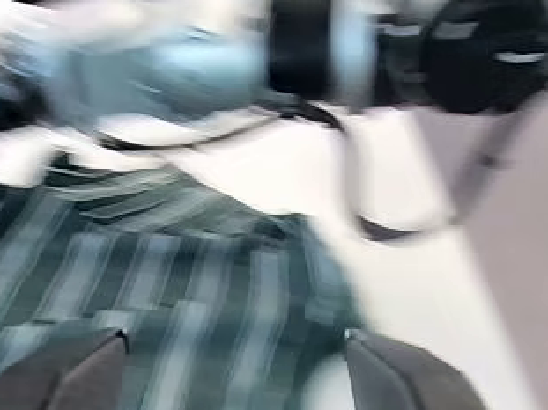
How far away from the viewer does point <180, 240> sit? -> 34.8 cm from the camera.
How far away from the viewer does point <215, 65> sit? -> 28.1 cm from the camera.
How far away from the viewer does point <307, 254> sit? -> 35.9 cm from the camera.
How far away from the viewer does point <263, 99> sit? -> 28.8 cm from the camera.
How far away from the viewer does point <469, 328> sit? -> 32.6 cm from the camera.
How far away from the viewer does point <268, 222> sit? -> 38.3 cm from the camera.
